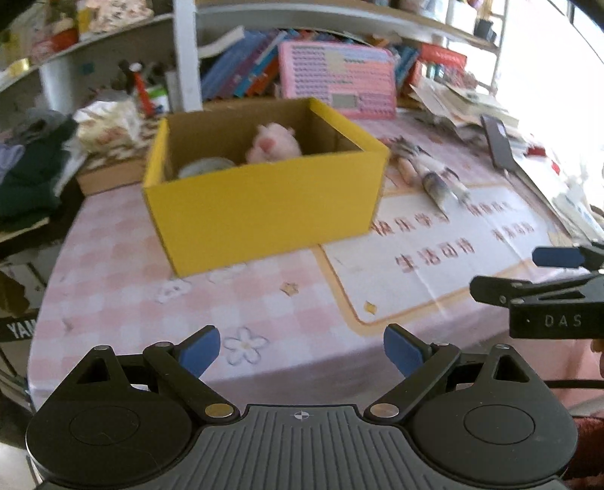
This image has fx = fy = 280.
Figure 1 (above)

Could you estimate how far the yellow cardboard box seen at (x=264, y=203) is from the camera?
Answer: 25.5 centimetres.
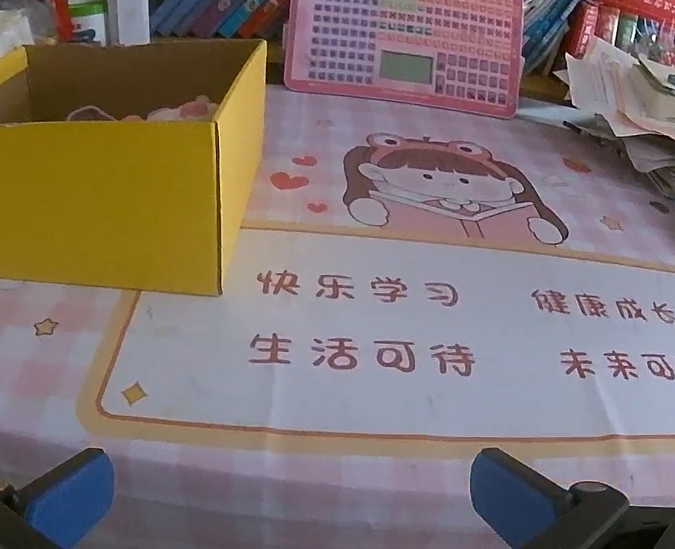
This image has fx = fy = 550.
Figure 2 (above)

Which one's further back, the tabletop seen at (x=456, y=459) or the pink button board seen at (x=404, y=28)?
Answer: The pink button board.
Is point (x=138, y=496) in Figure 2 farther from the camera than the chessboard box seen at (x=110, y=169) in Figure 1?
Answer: No.
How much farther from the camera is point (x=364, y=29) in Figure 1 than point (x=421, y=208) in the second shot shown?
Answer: 19.4 centimetres.
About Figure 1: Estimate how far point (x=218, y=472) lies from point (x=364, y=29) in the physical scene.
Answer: 104.0 centimetres.
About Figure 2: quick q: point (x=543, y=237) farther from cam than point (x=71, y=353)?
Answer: Yes.
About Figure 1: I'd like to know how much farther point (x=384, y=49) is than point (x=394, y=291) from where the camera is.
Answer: 30.0 centimetres.
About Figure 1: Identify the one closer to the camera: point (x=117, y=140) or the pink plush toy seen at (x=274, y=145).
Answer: The pink plush toy seen at (x=274, y=145).
